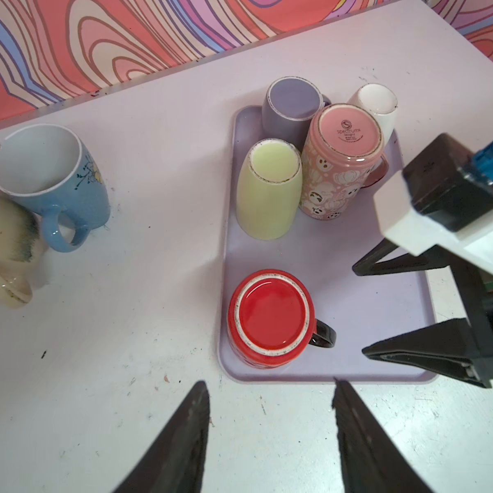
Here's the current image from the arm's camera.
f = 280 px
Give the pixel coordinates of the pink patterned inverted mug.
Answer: x=340, y=167
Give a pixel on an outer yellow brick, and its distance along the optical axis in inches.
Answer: I don't see an outer yellow brick.
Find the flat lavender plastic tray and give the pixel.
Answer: x=323, y=256
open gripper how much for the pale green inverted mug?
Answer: A gripper closing on the pale green inverted mug needs an opening of about 2.8 inches.
